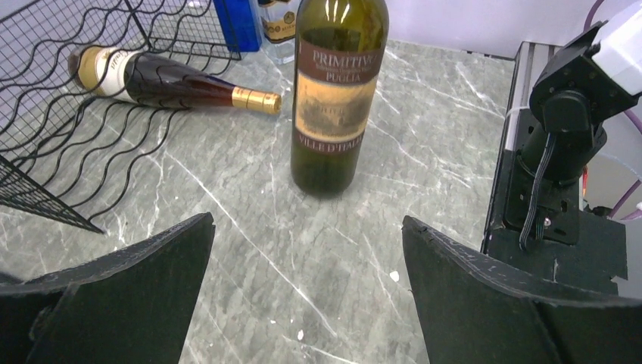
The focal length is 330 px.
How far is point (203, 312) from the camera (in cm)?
31.5
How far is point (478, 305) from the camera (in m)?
0.08
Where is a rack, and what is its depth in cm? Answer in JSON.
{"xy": [70, 133], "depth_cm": 48.0}
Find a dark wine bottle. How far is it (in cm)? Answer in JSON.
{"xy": [341, 30], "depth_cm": 23.3}
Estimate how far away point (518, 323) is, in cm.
6.3
